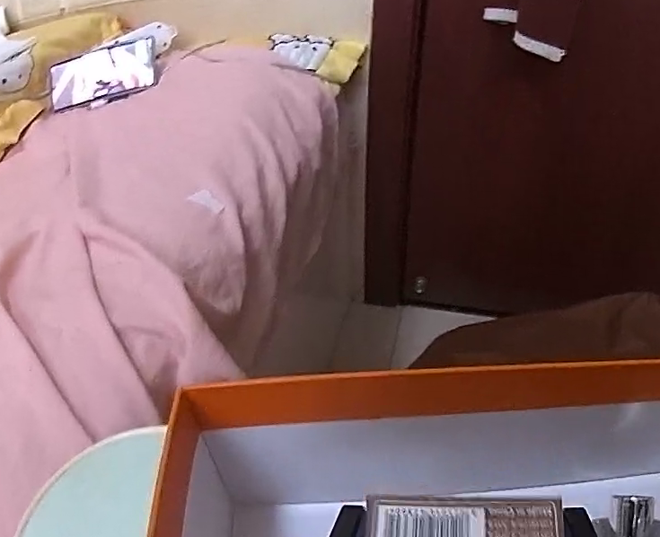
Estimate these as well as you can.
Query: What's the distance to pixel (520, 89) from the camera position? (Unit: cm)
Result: 74.6 centimeters.
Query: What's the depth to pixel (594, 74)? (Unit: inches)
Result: 27.4 inches.
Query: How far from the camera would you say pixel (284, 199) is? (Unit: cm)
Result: 52.9 centimeters.
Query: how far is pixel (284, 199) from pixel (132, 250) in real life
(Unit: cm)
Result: 17.5 centimeters.
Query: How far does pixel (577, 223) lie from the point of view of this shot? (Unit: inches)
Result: 33.3 inches.
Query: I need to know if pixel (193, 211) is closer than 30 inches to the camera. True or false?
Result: True.
